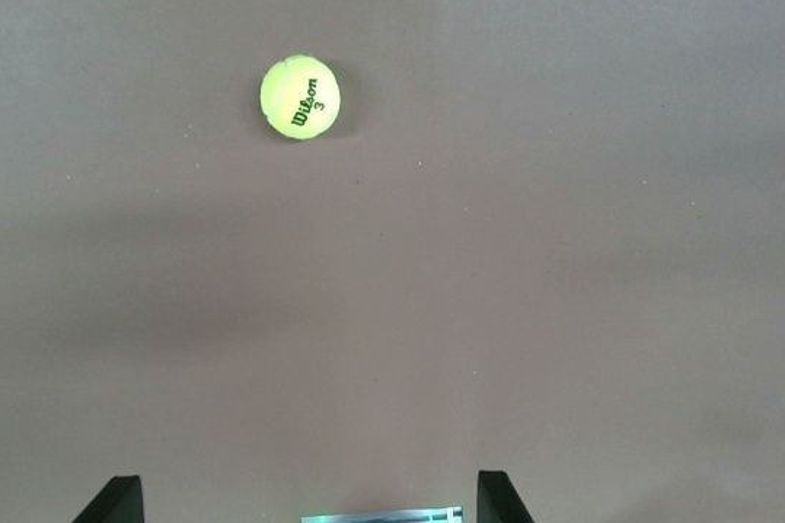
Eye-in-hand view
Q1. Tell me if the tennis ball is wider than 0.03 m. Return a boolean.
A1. True

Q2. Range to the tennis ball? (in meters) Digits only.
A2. 0.45

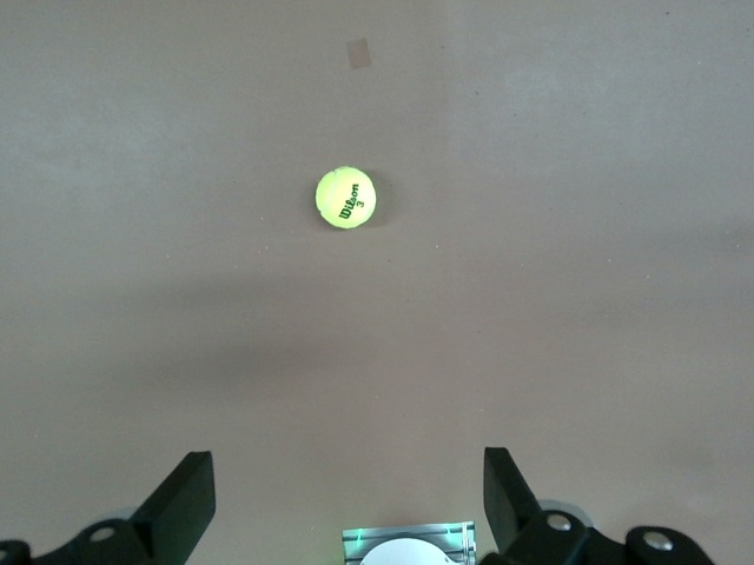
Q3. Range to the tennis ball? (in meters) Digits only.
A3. 0.49

